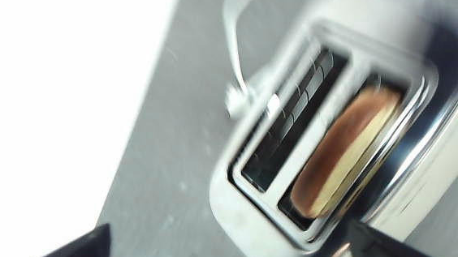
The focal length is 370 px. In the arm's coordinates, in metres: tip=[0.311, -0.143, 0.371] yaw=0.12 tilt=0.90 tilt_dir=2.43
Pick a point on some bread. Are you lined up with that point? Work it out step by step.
Bread: at (352, 131)
Where the gripper would land if lowered straight down: (449, 247)
Gap right in the image ≈ -0.006 m
Gap up in the image ≈ 0.075 m
Image right, in the arm's axes = (cos(yaw), sin(yaw)) = (cos(0.12), sin(0.12)) = (0.993, 0.120)
Image up, in the arm's axes = (-sin(yaw), cos(yaw)) = (-0.120, 0.993)
Move = gap right × image right + gap up × image up = -0.006 × (0.993, 0.120) + 0.075 × (-0.120, 0.993) = (-0.015, 0.074) m
Goal = tip + move = (0.311, -0.143) + (-0.015, 0.074) = (0.296, -0.069) m
Length of the move = √((-0.015)² + 0.074²) = 0.076 m
Lined up (within 0.02 m)? 0.076 ≥ 0.02, so no
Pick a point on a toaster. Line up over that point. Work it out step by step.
Toaster: at (378, 36)
Where the gripper would land if lowered straight down: (449, 247)
Gap right in the image ≈ 0.011 m (as if seen from straight overhead; perspective puts the point's pixel left of the landing spot)
Gap up in the image ≈ 0.156 m
Image right, in the arm's axes = (cos(yaw), sin(yaw)) = (cos(0.12), sin(0.12)) = (0.993, 0.120)
Image up, in the arm's axes = (-sin(yaw), cos(yaw)) = (-0.120, 0.993)
Move = gap right × image right + gap up × image up = 0.011 × (0.993, 0.120) + 0.156 × (-0.120, 0.993) = (-0.008, 0.156) m
Goal = tip + move = (0.311, -0.143) + (-0.008, 0.156) = (0.303, 0.013) m
Length of the move = √((-0.008)² + 0.156²) = 0.156 m
Lined up to begin with (within 0.02 m)? 0.156 ≥ 0.02, so no
